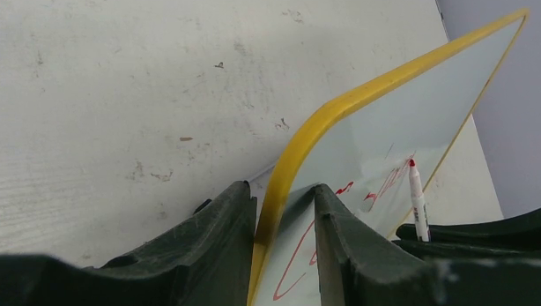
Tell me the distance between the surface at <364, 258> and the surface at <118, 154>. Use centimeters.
27.0 centimeters
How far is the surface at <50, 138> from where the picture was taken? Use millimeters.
279 millimeters
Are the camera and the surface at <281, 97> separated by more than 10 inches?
Yes
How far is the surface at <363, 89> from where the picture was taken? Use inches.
5.4 inches
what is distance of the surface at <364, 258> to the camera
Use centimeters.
7.5 centimeters
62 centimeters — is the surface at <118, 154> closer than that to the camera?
Yes
